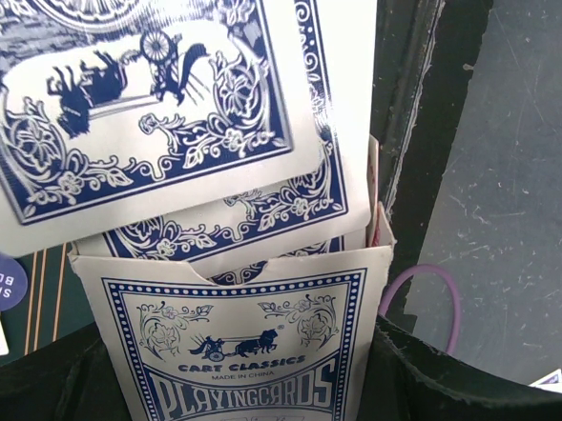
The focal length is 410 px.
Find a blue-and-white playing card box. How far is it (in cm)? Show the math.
Pixel: (239, 357)
Opposite edges: (113, 366), (372, 330)
Size in the image = sqrt((372 - 113)**2 + (366 - 330)**2) = 261 px
Real size ~ 6.1 cm
Depth = focal length * real size / size in the image = 410 * 6.1 / 261 = 9.6 cm
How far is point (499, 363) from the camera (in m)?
0.458
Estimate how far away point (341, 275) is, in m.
0.084
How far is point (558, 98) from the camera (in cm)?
39.2
